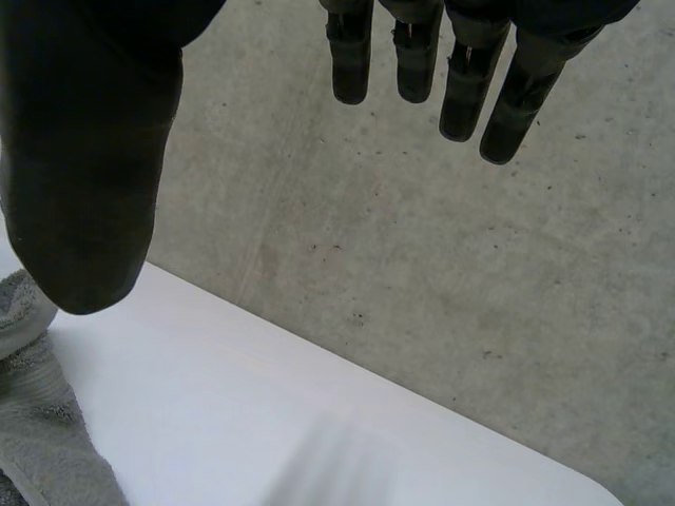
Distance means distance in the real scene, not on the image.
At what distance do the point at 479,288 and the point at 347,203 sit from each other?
0.240 meters

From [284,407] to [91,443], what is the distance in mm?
216

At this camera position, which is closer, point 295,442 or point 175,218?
point 295,442

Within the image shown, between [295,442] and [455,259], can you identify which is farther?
[455,259]

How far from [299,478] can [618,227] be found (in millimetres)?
522

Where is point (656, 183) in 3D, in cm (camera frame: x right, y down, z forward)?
(43.0, -8.8, 54.8)

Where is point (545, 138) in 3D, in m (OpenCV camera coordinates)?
(0.297, -0.156, 0.579)

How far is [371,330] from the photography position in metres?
0.674

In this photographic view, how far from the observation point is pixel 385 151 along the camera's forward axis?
64.0 cm

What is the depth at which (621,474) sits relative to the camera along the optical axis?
59.5cm

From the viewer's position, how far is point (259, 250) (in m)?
0.713

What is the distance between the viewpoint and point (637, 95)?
54.5cm

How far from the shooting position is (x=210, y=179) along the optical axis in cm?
72.5

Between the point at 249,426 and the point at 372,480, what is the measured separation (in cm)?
14.8

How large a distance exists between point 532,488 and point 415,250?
35.3 cm

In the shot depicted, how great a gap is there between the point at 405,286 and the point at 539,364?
22.6 centimetres

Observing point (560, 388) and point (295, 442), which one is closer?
point (295, 442)

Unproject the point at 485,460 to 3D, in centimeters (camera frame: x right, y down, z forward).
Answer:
(20.5, 28.4, 55.6)

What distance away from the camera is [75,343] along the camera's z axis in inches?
19.13

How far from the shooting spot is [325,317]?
693 millimetres

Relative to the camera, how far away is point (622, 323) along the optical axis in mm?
575
